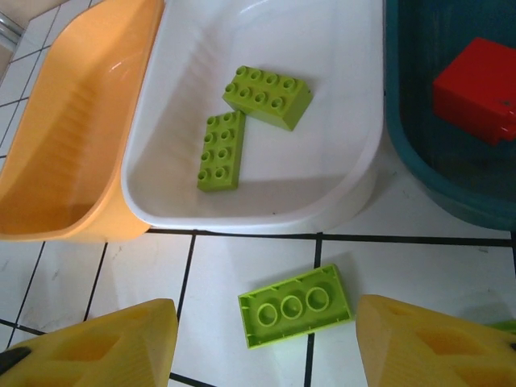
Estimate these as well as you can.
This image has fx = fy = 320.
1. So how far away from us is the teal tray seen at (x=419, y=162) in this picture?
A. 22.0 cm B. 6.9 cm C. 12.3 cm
C. 12.3 cm
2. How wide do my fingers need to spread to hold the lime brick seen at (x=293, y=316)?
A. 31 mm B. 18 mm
A. 31 mm
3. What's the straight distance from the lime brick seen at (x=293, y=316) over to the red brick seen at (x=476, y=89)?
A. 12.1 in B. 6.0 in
B. 6.0 in
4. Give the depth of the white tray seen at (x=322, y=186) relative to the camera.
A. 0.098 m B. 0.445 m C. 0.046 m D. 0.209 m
D. 0.209 m
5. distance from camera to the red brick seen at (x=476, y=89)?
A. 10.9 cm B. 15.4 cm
B. 15.4 cm
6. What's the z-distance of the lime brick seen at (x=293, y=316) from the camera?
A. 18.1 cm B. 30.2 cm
A. 18.1 cm
